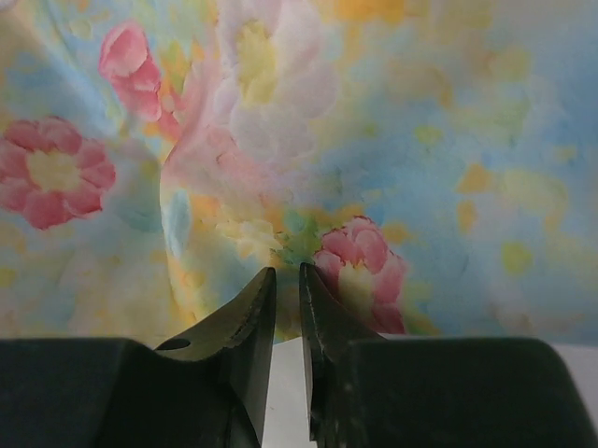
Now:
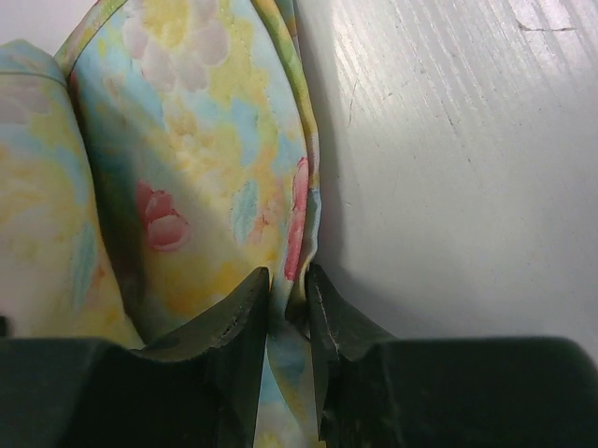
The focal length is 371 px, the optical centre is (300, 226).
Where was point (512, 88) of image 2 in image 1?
out of view
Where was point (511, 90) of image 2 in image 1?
out of view
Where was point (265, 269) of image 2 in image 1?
moved
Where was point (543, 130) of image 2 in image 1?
out of view
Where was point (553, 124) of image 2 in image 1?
out of view
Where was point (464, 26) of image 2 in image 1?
out of view
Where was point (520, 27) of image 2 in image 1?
out of view
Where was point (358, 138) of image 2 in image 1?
out of view
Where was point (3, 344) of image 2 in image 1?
on the gripper
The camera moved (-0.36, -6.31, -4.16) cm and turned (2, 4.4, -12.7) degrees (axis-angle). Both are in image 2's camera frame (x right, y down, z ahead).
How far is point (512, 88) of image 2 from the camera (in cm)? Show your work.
Match in image 1: out of view, so can't triangulate
Depth by eye ≈ 9.4 cm
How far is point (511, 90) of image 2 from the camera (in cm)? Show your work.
Match in image 1: out of view, so can't triangulate
Depth by eye ≈ 9.4 cm
